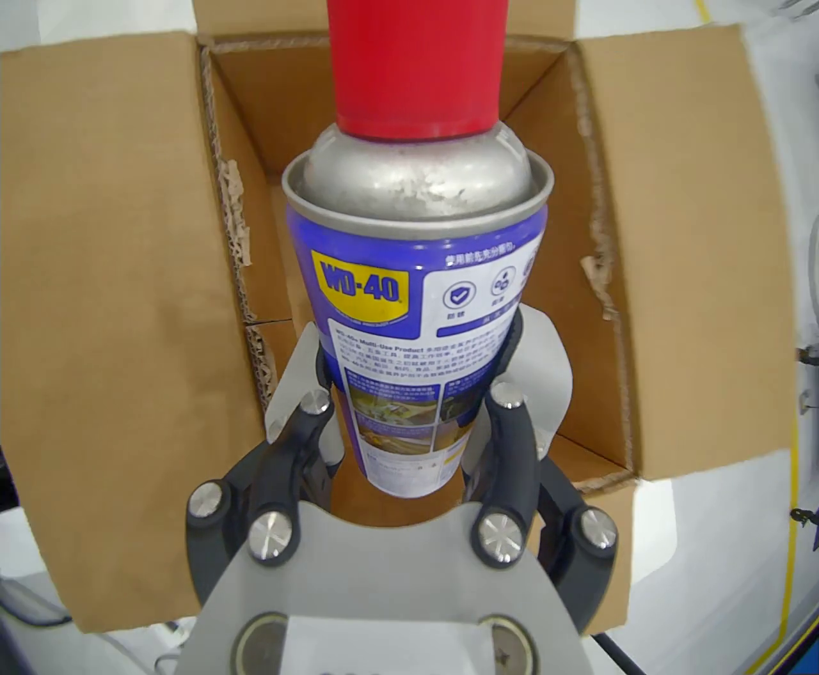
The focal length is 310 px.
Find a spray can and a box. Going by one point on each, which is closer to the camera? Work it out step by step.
Spray can: at (416, 231), depth ~ 6.2 cm
Box: at (155, 308), depth ~ 14.1 cm
Compare the depths: 6.2 < 14.1
Closer: spray can
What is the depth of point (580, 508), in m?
0.072
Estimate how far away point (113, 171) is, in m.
0.133
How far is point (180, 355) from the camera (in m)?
0.144
